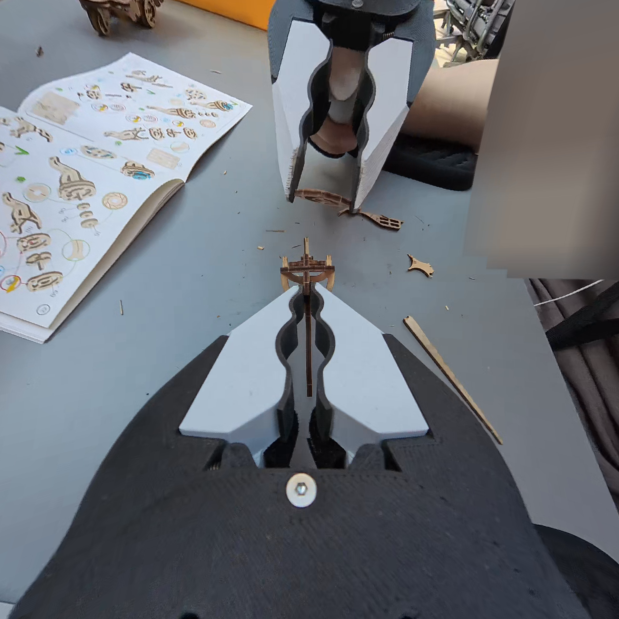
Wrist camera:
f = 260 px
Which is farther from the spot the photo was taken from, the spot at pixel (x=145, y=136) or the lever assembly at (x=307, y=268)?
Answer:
the spot at pixel (x=145, y=136)
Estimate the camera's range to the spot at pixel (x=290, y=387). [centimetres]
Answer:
7.6 cm
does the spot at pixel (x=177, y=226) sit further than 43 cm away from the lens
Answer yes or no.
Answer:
no
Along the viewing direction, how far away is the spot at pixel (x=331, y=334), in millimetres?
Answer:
96 mm
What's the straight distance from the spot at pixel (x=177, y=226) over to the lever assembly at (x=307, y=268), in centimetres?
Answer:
12.1 cm
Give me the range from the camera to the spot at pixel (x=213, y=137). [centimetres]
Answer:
24.6 cm
